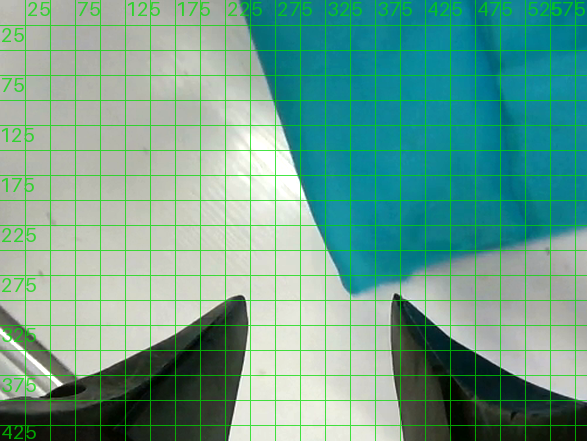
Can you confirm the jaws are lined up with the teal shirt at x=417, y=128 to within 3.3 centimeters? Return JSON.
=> {"result": false}
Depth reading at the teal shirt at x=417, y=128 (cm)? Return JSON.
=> {"result_cm": 21.5}
